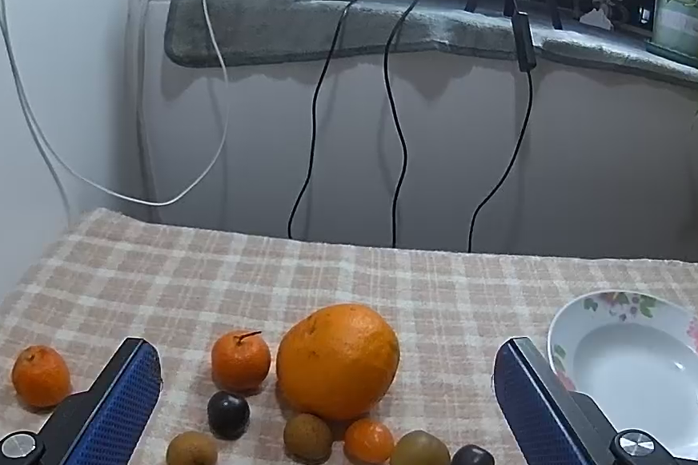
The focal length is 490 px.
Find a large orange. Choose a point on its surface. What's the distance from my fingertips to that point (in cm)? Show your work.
Where the fingertips would meet: at (326, 340), depth ≈ 13.1 cm
Large orange: at (338, 359), depth ≈ 25.3 cm
Forward = object depth − fingertip depth = 25.3 − 13.1 = 12.2 cm
Right of the fingertips ≈ 0.6 cm
Down from the fingertips ≈ 4.4 cm
Distance = √(forward² + right² + down²) = √(12.2² + 0.6² + 4.4²) = 13.0 cm
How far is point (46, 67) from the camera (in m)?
0.370
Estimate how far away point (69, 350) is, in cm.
30.0
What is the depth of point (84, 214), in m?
0.448
